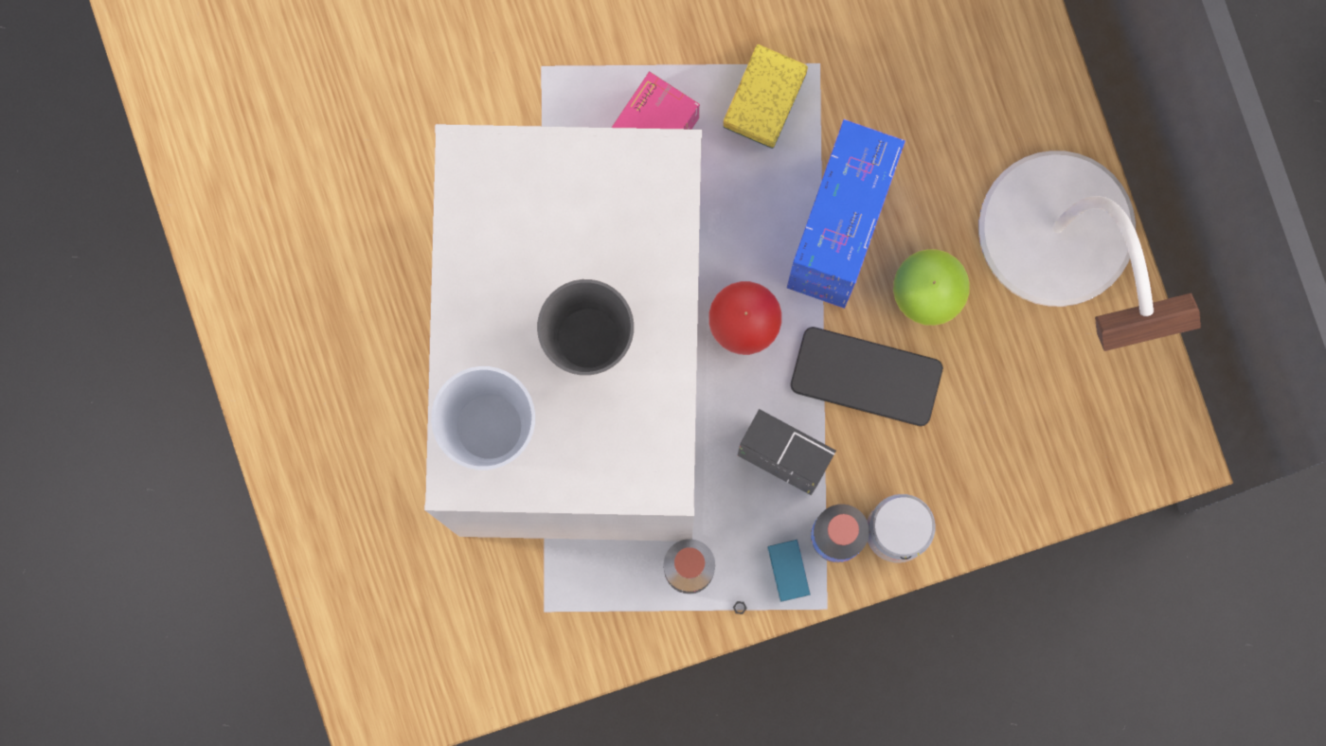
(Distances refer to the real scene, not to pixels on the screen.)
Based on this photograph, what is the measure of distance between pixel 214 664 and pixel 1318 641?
1369mm

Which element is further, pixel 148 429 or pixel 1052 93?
pixel 148 429

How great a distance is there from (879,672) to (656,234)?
4.384ft

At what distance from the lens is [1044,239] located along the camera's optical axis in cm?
354.4

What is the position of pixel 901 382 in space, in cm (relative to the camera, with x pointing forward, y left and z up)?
(353.9, -24.4, -1.0)

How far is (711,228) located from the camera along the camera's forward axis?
3564 mm

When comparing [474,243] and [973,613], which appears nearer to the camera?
[474,243]

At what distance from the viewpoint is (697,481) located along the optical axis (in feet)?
11.611

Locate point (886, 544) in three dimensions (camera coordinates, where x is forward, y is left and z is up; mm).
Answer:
(3434, -222, -170)

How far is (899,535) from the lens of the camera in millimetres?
3435

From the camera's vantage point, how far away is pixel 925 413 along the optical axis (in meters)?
3.536

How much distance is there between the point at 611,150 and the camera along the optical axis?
3084mm

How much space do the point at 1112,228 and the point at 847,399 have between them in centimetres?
32.3

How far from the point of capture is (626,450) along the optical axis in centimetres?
305.9

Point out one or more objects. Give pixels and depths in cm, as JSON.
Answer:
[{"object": "sponge", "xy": [764, 96], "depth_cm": 354.2}, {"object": "block", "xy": [788, 570], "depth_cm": 350.6}]

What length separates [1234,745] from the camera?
4277 millimetres

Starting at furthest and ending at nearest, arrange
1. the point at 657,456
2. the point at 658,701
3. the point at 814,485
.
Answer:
the point at 658,701
the point at 814,485
the point at 657,456

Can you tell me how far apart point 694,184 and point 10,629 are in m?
1.555
